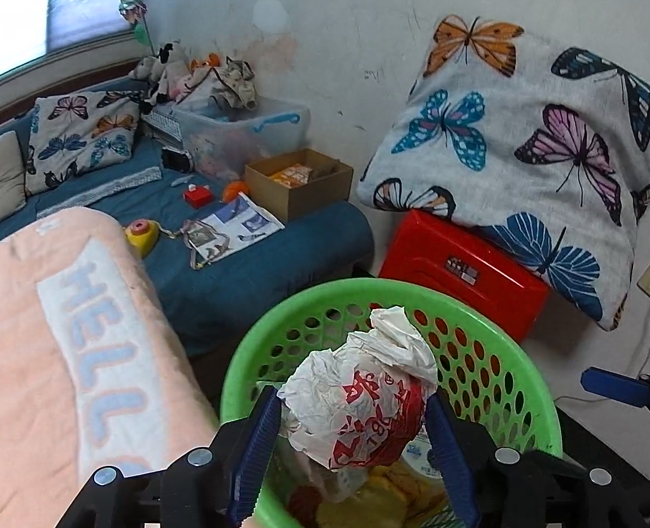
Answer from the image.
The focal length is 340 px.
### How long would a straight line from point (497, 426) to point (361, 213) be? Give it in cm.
Approx. 79 centimeters

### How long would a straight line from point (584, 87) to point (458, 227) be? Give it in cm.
Approx. 34 centimeters

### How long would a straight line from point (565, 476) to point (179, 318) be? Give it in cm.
Approx. 71 centimeters

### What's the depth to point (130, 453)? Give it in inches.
Approx. 6 inches

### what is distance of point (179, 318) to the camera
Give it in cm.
Approx. 66 centimeters

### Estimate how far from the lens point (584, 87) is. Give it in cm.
Approx. 36 centimeters

